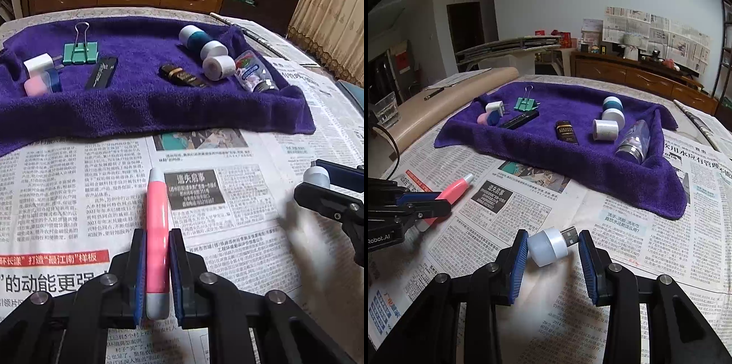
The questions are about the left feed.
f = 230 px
Teleop here, how wide is the pink pen-shaped tube at pixel (x=157, y=224) so I can set the jaws, in inches? Digits only.
0.4

Can you tell how far the purple towel at pixel (x=138, y=107) is from the camera, in inches? Digits only.
6.5

Give me the depth of the pink pen-shaped tube at pixel (x=157, y=224). In inches, please. Digits only.
4.6

